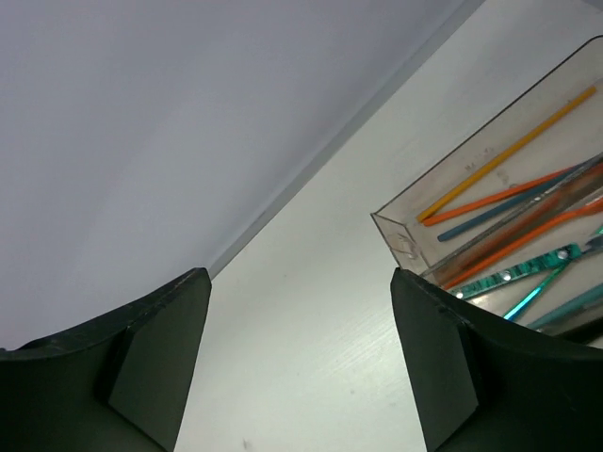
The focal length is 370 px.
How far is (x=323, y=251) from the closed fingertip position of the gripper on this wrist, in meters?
0.34

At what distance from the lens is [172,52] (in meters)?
0.36

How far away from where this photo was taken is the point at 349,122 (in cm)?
50.8

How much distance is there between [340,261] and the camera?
46.4cm

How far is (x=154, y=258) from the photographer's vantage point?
1.995ft

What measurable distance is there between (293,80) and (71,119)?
245mm

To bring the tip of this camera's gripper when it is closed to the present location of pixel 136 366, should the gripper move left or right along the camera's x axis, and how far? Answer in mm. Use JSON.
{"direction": "left", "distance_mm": 38}

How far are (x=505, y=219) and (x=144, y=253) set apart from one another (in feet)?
1.67

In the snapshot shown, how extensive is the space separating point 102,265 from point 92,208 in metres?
0.13

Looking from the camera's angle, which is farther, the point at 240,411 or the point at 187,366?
the point at 240,411

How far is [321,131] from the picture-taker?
20.56 inches

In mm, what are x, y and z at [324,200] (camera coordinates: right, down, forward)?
(36, -33, 502)

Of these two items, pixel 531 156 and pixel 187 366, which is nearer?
pixel 187 366

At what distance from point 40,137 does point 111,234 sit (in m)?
0.18

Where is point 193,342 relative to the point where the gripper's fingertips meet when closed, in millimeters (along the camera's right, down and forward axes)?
(-37, 21, -19)

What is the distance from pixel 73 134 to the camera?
0.39m

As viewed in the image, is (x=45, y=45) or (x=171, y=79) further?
(x=171, y=79)

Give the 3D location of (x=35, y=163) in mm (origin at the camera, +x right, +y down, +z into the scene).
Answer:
(-288, -67, 402)

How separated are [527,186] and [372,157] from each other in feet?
0.58

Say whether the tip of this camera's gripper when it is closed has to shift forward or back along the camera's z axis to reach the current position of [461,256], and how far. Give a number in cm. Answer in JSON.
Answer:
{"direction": "forward", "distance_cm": 20.8}

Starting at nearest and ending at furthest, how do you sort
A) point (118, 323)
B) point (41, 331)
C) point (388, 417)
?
point (118, 323) < point (388, 417) < point (41, 331)

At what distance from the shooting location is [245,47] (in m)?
0.39

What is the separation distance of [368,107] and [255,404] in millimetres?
434

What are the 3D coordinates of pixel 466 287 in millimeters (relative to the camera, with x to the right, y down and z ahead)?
(159, 59, 347)

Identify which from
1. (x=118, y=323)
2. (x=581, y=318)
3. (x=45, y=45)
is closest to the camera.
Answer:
(x=118, y=323)

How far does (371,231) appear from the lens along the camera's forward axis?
0.44m

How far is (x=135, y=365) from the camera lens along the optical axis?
0.282 ft
